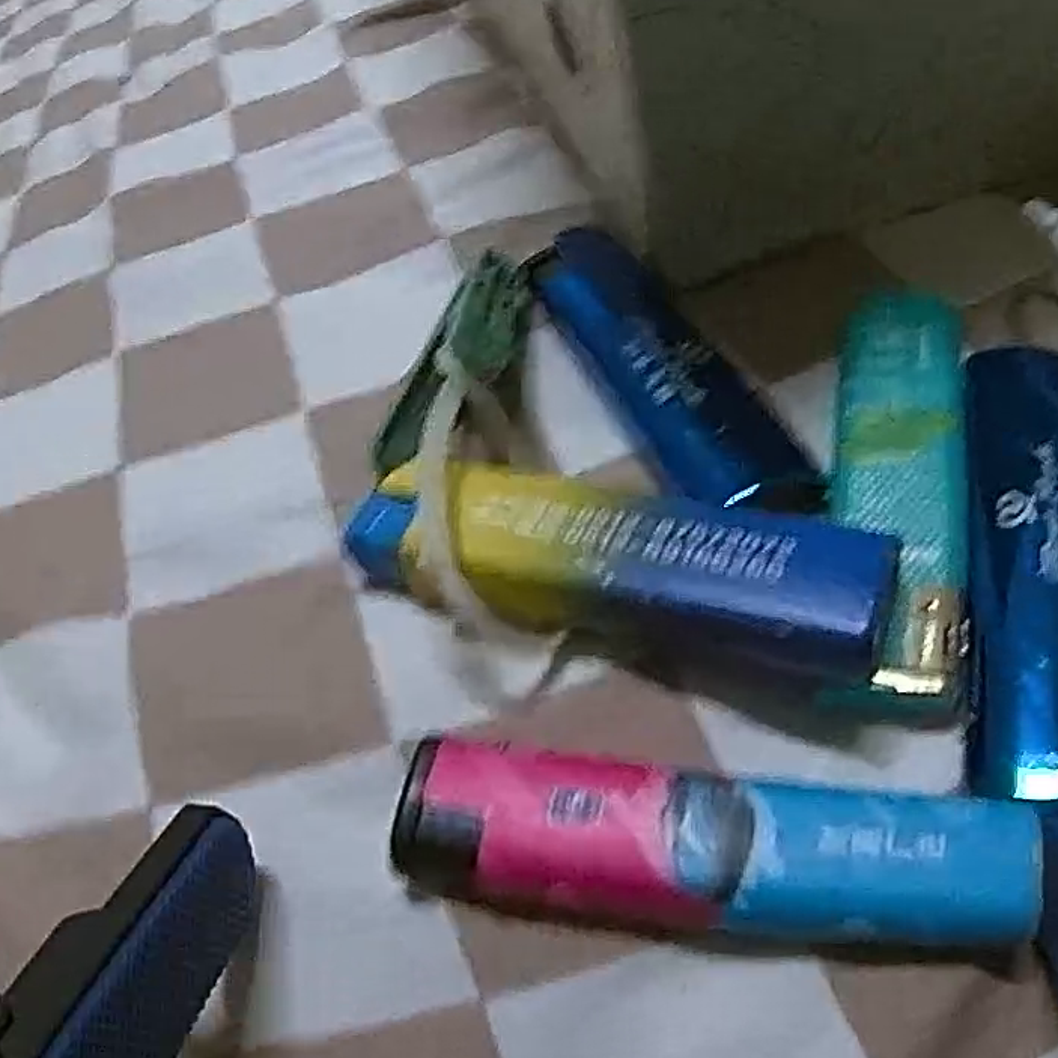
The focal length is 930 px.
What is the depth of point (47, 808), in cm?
11.9
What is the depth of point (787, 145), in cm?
15.9
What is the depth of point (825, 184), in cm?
16.9
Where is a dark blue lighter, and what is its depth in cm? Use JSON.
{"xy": [1037, 532], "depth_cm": 12.4}
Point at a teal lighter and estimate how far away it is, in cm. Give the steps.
Location: (896, 404)
Edges: (828, 505), (965, 505)
Apparent size = 965 - 828 = 137 px
Real size ≈ 2.1 cm
Depth = focal length · real size / apparent size = 930 · 2.1 / 137 = 14.3 cm
